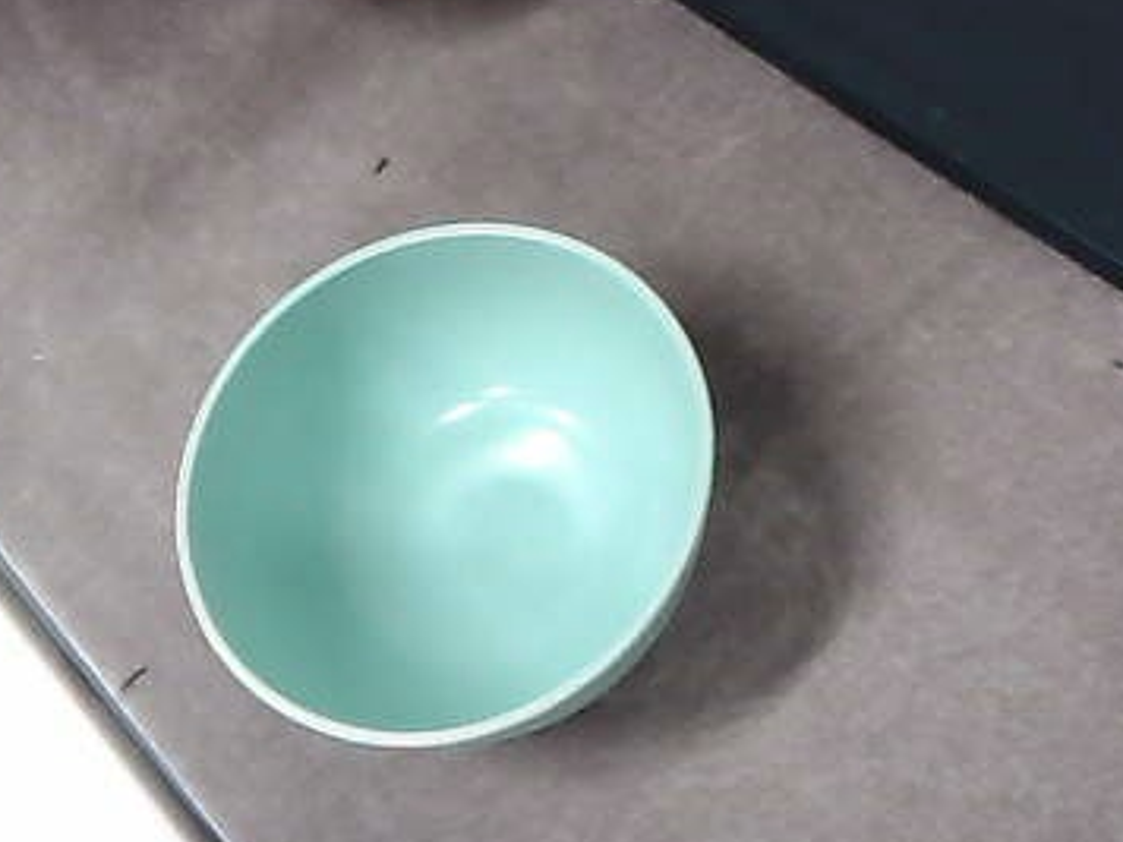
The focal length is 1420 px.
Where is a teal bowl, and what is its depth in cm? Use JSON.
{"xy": [452, 452], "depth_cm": 35.4}
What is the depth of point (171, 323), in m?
0.407
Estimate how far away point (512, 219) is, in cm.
38.1
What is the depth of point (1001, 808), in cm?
29.8
